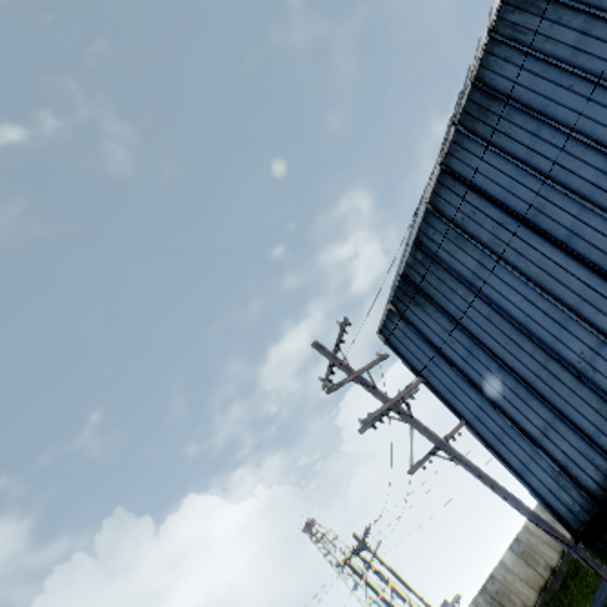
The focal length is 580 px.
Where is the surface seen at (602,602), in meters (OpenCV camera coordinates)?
(9.02, 8.79, 16.86)

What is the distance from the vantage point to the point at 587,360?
15355 mm

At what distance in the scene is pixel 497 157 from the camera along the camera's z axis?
16.7 m

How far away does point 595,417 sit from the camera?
15.5 m

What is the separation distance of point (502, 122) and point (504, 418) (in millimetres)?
9173

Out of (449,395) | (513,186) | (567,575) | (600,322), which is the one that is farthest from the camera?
(567,575)

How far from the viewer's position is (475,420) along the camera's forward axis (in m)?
19.2

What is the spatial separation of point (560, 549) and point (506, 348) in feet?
87.5

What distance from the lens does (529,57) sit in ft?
49.7

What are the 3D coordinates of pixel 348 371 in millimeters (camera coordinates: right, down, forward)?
(1251, 1594, 14066)

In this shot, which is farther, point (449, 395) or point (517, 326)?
point (449, 395)

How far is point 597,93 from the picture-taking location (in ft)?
45.2

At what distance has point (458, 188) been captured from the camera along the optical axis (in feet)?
59.3

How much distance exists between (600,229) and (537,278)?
2.45 m

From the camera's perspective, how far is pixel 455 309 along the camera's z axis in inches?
753

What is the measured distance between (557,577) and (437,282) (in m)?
26.3

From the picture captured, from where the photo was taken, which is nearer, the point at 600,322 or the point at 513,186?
the point at 600,322

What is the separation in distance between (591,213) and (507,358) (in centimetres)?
532

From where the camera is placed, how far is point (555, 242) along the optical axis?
1541 centimetres

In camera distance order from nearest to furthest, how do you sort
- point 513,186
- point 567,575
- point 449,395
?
1. point 513,186
2. point 449,395
3. point 567,575

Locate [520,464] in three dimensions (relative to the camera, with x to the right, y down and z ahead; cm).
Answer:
(704, 502, 1795)

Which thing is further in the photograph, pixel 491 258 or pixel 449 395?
pixel 449 395

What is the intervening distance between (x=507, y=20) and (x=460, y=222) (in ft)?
20.2
